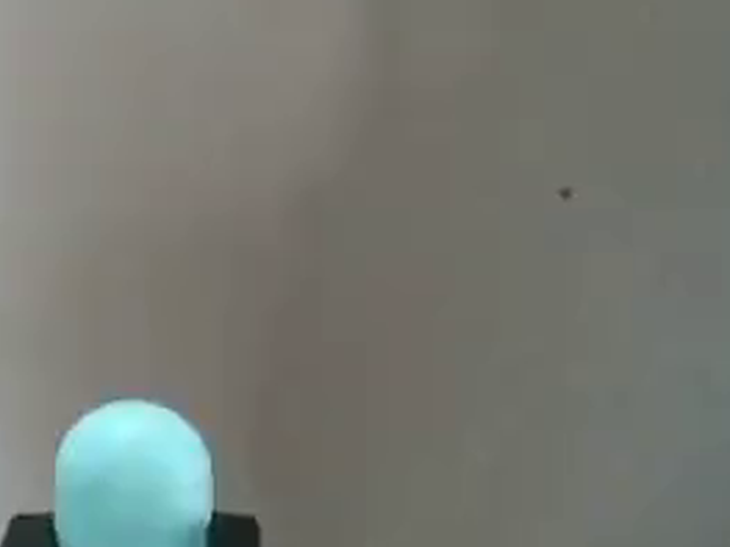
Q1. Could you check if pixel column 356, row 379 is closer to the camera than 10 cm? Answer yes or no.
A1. no

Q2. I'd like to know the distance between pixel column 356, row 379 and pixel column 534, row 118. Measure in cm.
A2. 9.4 cm

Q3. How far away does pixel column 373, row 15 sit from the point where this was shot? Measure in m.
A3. 0.317 m

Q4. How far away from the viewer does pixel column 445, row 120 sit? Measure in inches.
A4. 12.8 in

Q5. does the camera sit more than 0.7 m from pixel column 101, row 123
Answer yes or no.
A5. no

